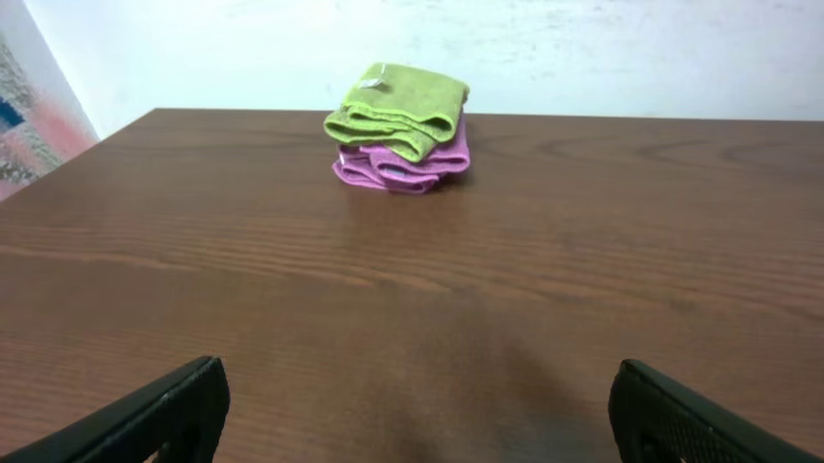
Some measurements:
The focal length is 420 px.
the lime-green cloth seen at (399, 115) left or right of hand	left
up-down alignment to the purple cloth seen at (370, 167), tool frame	down by 6 centimetres
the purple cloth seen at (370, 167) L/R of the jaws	left
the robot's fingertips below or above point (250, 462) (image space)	above
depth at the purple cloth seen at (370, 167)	43 centimetres
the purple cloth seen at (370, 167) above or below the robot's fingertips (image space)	above
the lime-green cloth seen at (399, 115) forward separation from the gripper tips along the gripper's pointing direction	33 centimetres
